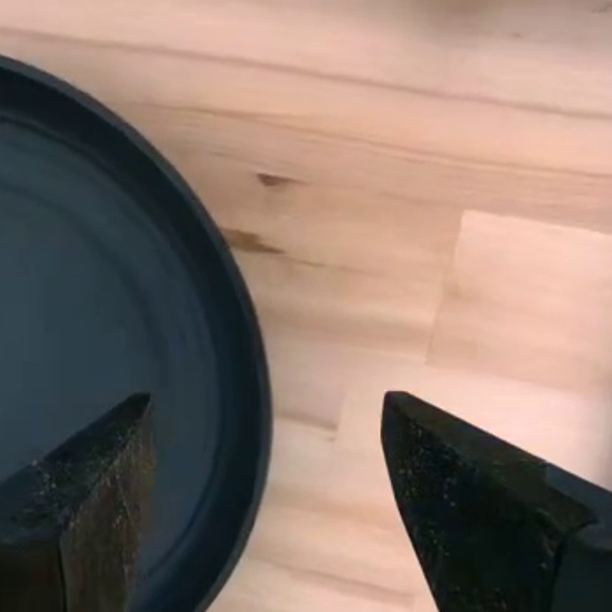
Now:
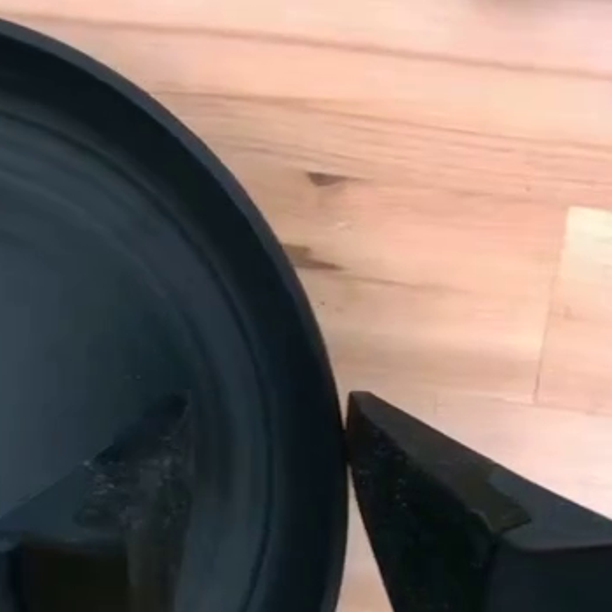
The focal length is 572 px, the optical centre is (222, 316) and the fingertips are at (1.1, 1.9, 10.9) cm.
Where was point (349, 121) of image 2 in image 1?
[295, 134]
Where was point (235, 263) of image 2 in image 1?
[196, 250]
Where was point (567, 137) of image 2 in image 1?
[466, 152]
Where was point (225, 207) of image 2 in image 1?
[185, 212]
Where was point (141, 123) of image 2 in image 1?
[118, 139]
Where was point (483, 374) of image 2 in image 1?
[388, 338]
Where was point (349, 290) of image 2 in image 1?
[289, 269]
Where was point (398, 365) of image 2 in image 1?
[323, 330]
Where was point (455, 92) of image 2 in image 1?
[381, 111]
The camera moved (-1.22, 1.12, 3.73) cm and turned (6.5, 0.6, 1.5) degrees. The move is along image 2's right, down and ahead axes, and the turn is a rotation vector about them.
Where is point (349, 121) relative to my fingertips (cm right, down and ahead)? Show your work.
In image 1: (295, 134)
Lens distortion: small
With the camera's turn undone = (295, 134) rotated by (-6.5, -0.6, -1.5) degrees = (283, 202)
Parallax in y = 202 − 121 = 81 px
Pixels from centre = 202 − 316 = -114 px
Depth = (focal length × move down − pixels from centre × move ahead) / parallax = (572 × 1.12 − (-114) × 3.73) / 81 = (640.64 − (-425.22)) / 81 = 1065.86 / 81 = 13.2 cm
Right of the camera = (x − centre x) × depth / focal length = (349 − 222) × 13.2 / 572 = 2.9 cm
Down from the camera = (y − centre y) × depth / focal length = (121 − 316) × 13.2 / 572 = -4.5 cm
From the fingertips = (right, down, depth) − fingertips = (2.9, -4.5, 13.2) − (1.1, 1.9, 10.9) = (1.8, -6.4, 2.3) cm
Would closing now pinch that exact spot? no
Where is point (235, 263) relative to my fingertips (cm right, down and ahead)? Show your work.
In image 1: (196, 250)
Lens distortion: small
With the camera's turn undone = (196, 250) rotated by (-6.5, -0.6, -1.5) degrees = (189, 316)
Parallax in y = 316 − 263 = 53 px
Pixels from centre = 316 − 316 = 0 px
Depth = (focal length × move down − pixels from centre × move ahead) / parallax = (572 × 1.12 − 0 × 3.73) / 53 = (640.64 − 0) / 53 = 640.64 / 53 = 12.1 cm
Right of the camera = (x − centre x) × depth / focal length = (235 − 222) × 12.1 / 572 = 0.3 cm
Down from the camera = (y − centre y) × depth / focal length = (263 − 316) × 12.1 / 572 = -1.1 cm
From the fingertips = (right, down, depth) − fingertips = (0.3, -1.1, 12.1) − (1.1, 1.9, 10.9) = (-0.8, -3.0, 1.2) cm
Would closing now pinch that exact spot? no
